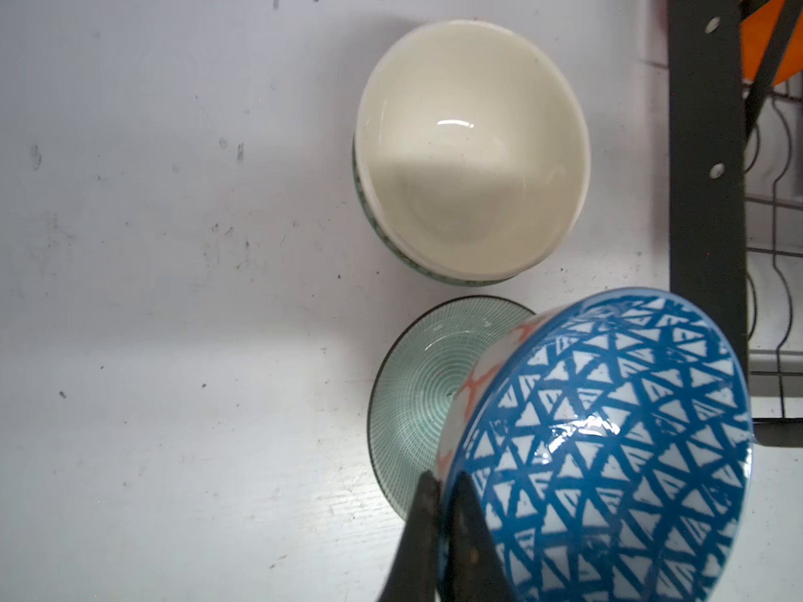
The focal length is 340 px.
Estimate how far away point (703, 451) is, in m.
0.125
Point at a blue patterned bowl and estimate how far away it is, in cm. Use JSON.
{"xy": [599, 419], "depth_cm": 14.5}
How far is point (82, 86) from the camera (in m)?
0.187
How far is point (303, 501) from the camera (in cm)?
19.8
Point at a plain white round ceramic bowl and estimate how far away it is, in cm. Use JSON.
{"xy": [472, 153], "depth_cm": 21.2}
